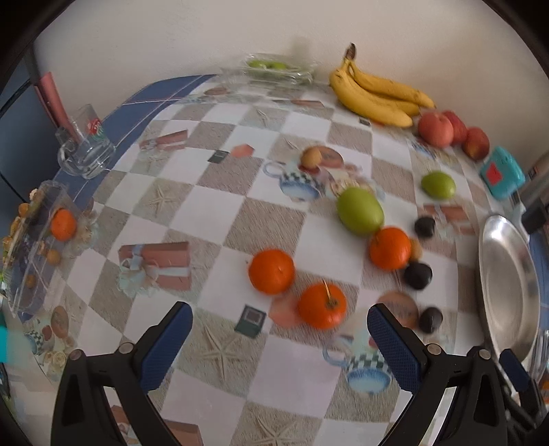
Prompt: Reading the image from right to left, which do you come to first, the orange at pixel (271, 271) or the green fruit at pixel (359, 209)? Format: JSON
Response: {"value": "the green fruit"}

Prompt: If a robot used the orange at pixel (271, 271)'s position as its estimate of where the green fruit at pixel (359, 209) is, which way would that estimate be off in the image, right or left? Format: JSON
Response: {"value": "left"}

